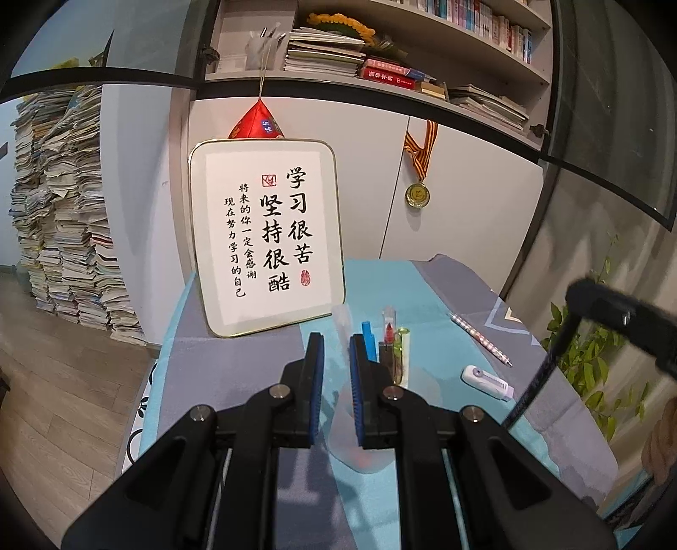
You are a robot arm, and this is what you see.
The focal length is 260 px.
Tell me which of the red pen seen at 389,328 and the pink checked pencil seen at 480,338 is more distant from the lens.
the pink checked pencil
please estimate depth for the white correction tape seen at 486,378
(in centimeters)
27.5 cm
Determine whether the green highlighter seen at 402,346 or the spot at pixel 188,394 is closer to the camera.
the green highlighter seen at 402,346
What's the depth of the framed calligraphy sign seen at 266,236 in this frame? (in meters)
0.305 m
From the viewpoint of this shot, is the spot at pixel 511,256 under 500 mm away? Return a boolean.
false
